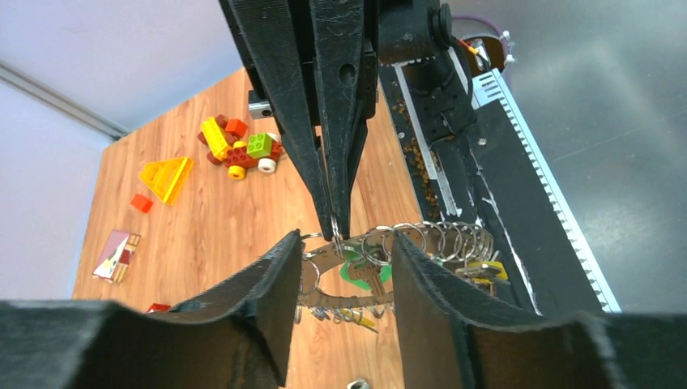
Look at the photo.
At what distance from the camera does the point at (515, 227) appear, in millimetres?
378 millimetres

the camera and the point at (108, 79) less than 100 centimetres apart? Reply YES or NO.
YES

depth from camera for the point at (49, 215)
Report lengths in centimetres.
70.5 centimetres

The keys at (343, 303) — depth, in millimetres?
176 millimetres

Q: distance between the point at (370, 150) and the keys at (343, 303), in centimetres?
35.4 centimetres

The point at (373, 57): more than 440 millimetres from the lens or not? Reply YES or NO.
NO

